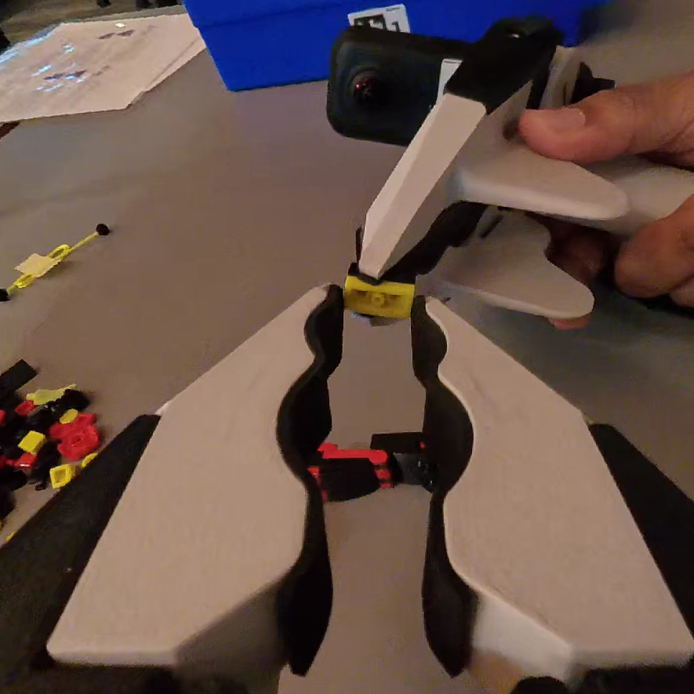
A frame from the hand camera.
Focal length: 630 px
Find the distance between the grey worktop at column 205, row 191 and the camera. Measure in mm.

400 mm or so.

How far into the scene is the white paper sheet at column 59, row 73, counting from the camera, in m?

0.643 m from the camera.

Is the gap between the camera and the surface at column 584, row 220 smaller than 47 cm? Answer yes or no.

yes

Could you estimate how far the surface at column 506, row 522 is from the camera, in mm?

I'd say 77 mm.

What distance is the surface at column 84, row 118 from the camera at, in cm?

Around 54.1 cm.

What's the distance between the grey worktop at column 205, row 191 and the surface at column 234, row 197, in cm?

About 2.4 cm, straight-line.

